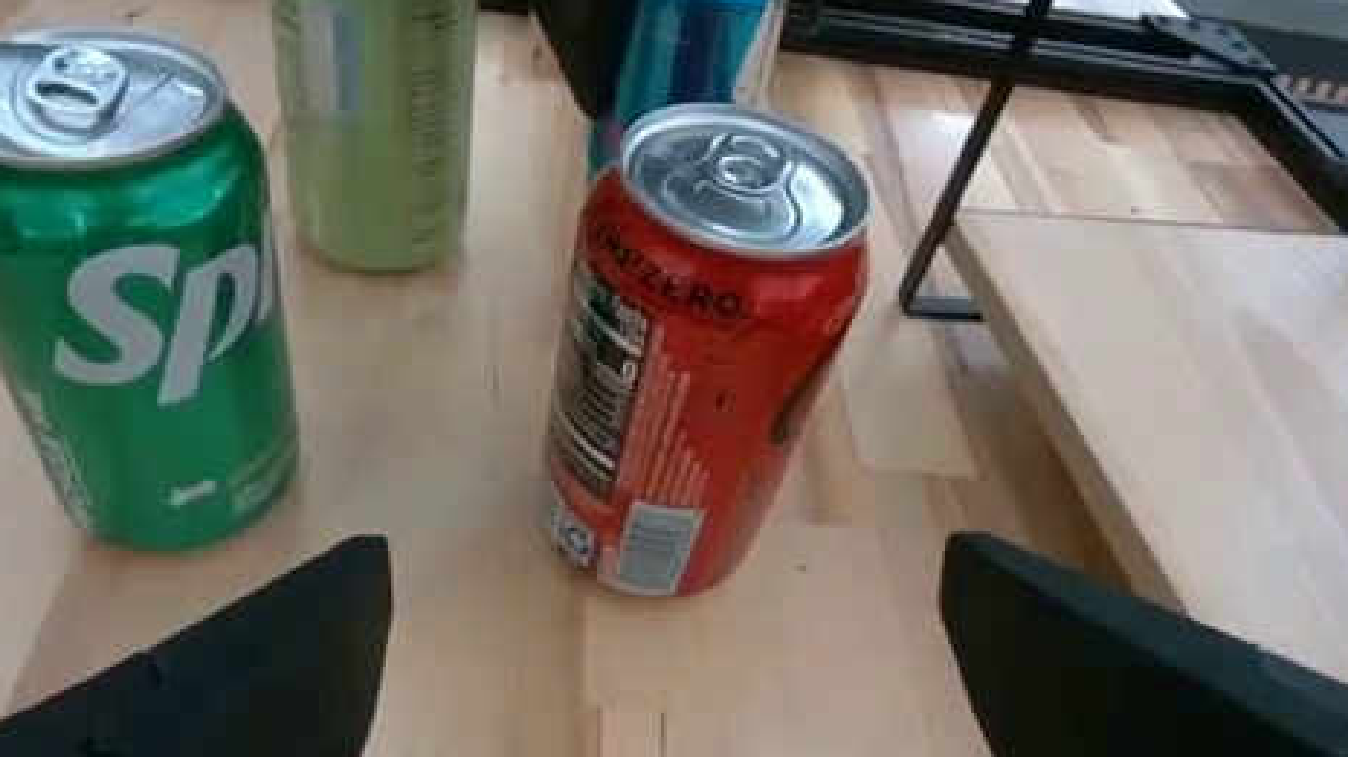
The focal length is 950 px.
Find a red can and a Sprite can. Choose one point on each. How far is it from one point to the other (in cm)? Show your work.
Red can: pixel (717, 253), depth ≈ 18.3 cm
Sprite can: pixel (91, 169), depth ≈ 17.4 cm
Difference in the image plane ≈ 11.8 cm
Depth difference = 18.3 - 17.4 = 0.9 cm
Distance = √(difference in the image plane² + depth difference²) = √(11.8² + 0.9²) = 11.8 cm
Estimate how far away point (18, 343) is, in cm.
19.6
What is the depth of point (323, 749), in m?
0.086
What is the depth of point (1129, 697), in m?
0.075
